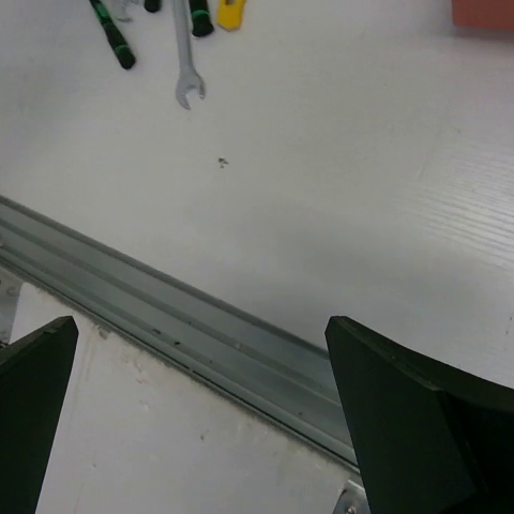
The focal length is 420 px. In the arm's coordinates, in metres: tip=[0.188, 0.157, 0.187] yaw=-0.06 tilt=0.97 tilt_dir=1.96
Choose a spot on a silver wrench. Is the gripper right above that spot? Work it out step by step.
Silver wrench: pixel (190, 79)
Going straight down, the gripper lands at: (343, 288)
Offset right in the picture ≈ -0.133 m
Offset up in the picture ≈ 0.187 m
Picture right, in the arm's axes = (cos(yaw), sin(yaw)) = (cos(-0.06), sin(-0.06)) = (0.998, -0.060)
Picture up, in the arm's axes = (-sin(yaw), cos(yaw)) = (0.060, 0.998)
Move = offset right · picture right + offset up · picture up = -0.133 · (0.998, -0.060) + 0.187 · (0.060, 0.998) = (-0.122, 0.195) m
Goal = tip + move = (0.188, 0.157) + (-0.122, 0.195) = (0.066, 0.352) m
Length of the move = √((-0.122)² + 0.195²) = 0.230 m
Lined up (within 0.02 m)? 0.230 ≥ 0.02, so no
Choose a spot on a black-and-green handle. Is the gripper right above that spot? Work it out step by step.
Black-and-green handle: pixel (118, 43)
Going straight down, the gripper lands at: (343, 288)
Offset right in the picture ≈ -0.210 m
Offset up in the picture ≈ 0.237 m
Picture right, in the arm's axes = (cos(yaw), sin(yaw)) = (cos(-0.06), sin(-0.06)) = (0.998, -0.060)
Picture up, in the arm's axes = (-sin(yaw), cos(yaw)) = (0.060, 0.998)
Move = offset right · picture right + offset up · picture up = -0.210 · (0.998, -0.060) + 0.237 · (0.060, 0.998) = (-0.195, 0.249) m
Goal = tip + move = (0.188, 0.157) + (-0.195, 0.249) = (-0.007, 0.406) m
Length of the move = √((-0.195)² + 0.249²) = 0.316 m
Lined up (within 0.02 m)? 0.316 ≥ 0.02, so no
